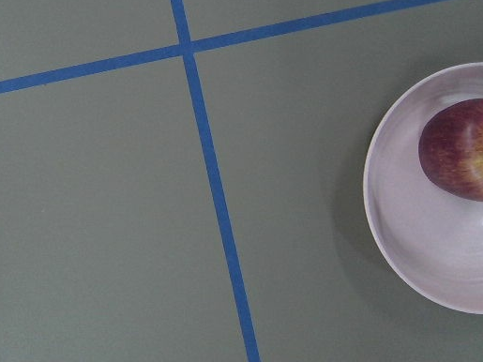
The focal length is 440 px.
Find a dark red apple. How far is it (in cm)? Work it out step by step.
Position in the image: (451, 142)
Endpoints: (451, 106), (451, 192)
Size in pixels = 192 − 106 = 86 px
Actual size ≈ 6.4 cm
Distance from the camera = focal length × actual size / size in pixels = 440 × 6.4 / 86 = 32.7 cm
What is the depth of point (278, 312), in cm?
36.6
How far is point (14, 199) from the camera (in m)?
0.366
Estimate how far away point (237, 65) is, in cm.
37.1
